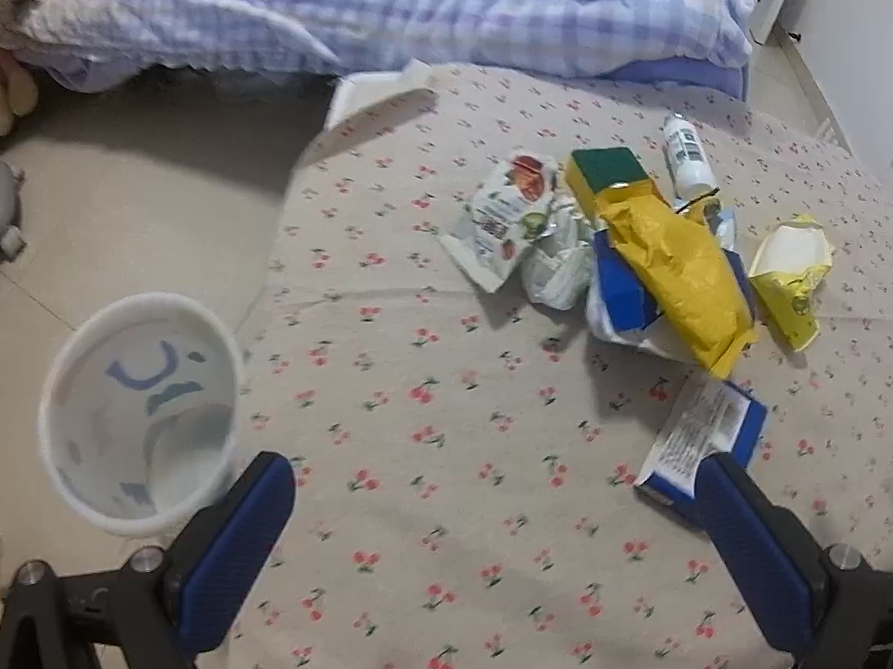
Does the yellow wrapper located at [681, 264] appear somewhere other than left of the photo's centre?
yes

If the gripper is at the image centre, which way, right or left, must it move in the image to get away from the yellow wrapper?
left

